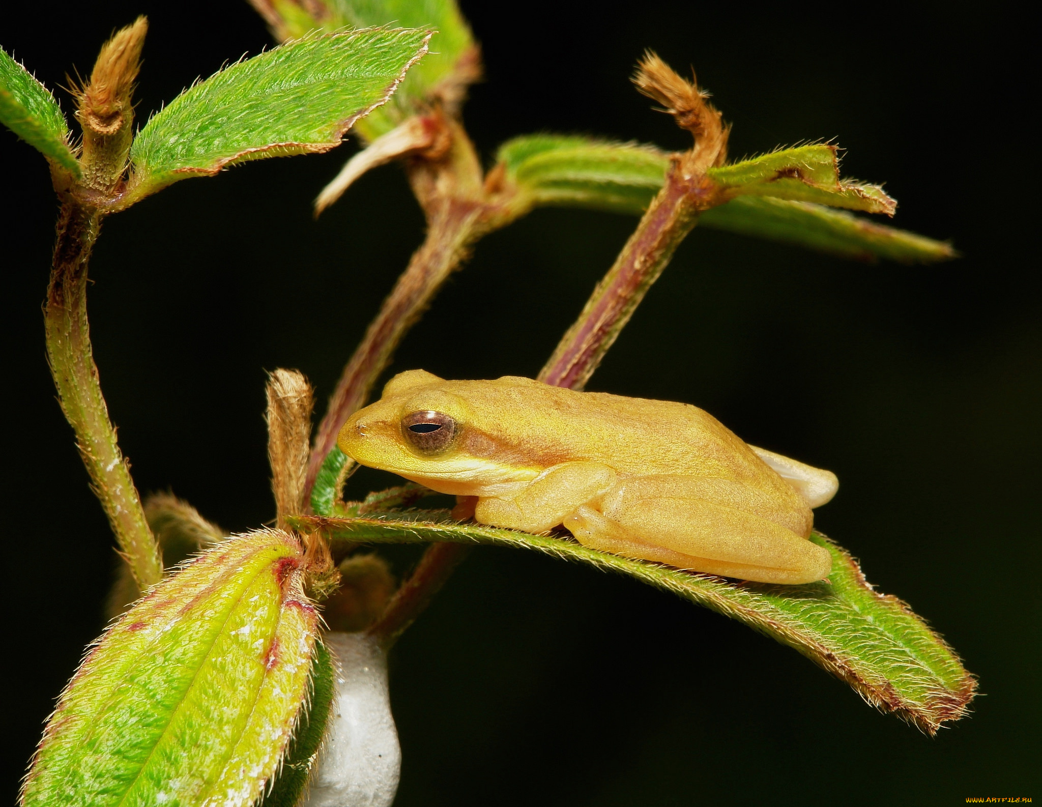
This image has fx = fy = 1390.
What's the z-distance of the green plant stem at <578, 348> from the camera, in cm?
About 7.3 cm from the camera.
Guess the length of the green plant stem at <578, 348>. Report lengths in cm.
It comes to about 2.9 cm.
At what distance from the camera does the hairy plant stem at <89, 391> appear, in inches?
I'd estimate 2.4 in.
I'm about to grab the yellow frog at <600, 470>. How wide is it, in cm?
About 0.8 cm across.
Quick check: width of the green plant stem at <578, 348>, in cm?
0.2 cm or so.
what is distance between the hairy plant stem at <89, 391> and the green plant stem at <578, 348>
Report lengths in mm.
Somewhere around 25 mm.
